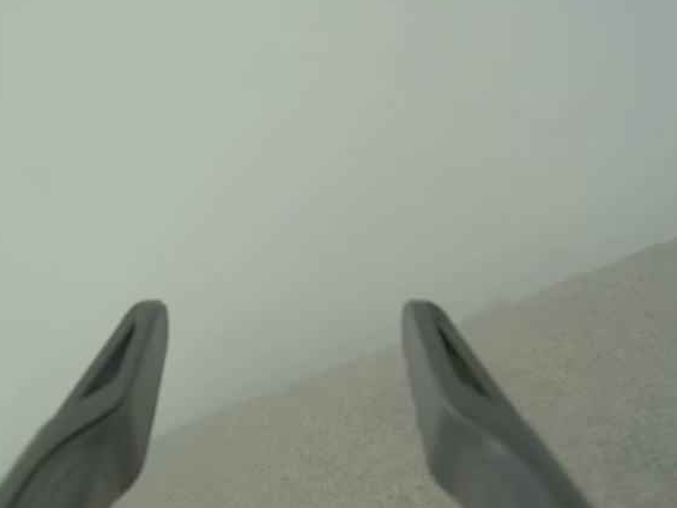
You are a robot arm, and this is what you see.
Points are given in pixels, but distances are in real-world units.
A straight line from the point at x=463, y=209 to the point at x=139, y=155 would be 34.7 cm long.
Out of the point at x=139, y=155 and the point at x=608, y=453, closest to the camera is the point at x=608, y=453.
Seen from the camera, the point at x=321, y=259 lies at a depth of 65.0 cm.
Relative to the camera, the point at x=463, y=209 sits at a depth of 62.1 cm.
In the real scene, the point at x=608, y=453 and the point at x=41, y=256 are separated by 62.5 cm, point to point.
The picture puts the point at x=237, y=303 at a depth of 67.6 cm.
